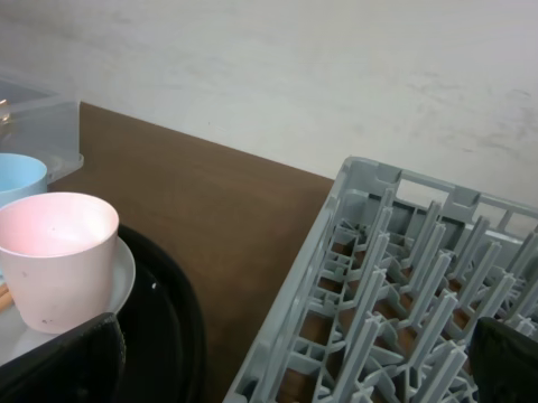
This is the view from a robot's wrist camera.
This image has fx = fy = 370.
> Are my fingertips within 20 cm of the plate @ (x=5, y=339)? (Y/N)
N
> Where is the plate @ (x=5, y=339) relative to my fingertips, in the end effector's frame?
left by 20.7 cm; down by 12.6 cm; forward by 11.9 cm
